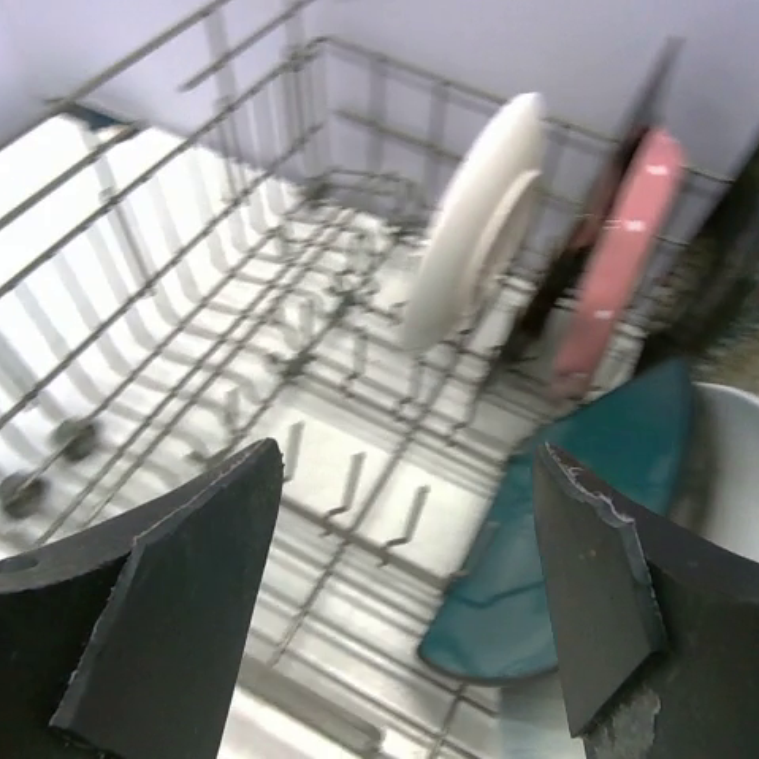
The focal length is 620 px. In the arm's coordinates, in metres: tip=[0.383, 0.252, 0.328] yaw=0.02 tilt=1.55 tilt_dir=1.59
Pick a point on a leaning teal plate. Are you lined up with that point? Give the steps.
Leaning teal plate: at (503, 582)
Spot straight below the gripper: (381, 710)
Offset right in the image ≈ 0.068 m
Offset up in the image ≈ 0.061 m
Image right, in the arm's axes = (cos(yaw), sin(yaw)) = (cos(0.02), sin(0.02)) = (1.000, 0.020)
Image up, in the arm's axes = (-sin(yaw), cos(yaw)) = (-0.020, 1.000)
Move = offset right * image right + offset up * image up = 0.068 * (1.000, 0.020) + 0.061 * (-0.020, 1.000) = (0.067, 0.062) m
New position = tip + move = (0.383, 0.252) + (0.067, 0.062) = (0.450, 0.314) m
Distance to move = sqrt(0.067^2 + 0.062^2) = 0.091 m
Lined up (within 0.02 m)? 0.091 >= 0.02, so no
